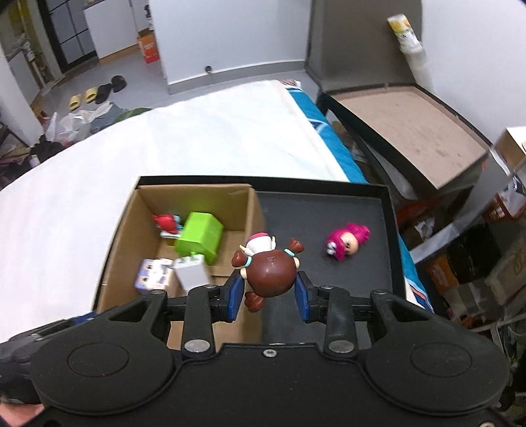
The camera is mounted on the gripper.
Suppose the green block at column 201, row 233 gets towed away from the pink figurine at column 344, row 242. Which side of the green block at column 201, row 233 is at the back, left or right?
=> Right.
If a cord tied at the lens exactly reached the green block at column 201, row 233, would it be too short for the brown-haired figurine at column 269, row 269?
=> No.
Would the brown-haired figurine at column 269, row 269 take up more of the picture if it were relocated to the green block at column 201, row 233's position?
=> No.
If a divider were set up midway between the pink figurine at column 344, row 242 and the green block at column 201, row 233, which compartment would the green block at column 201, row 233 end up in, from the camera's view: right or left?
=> Left.
